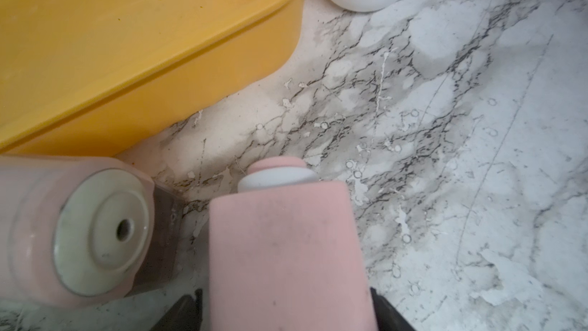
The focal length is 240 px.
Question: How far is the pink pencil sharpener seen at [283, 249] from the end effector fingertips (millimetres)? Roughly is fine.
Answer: 34

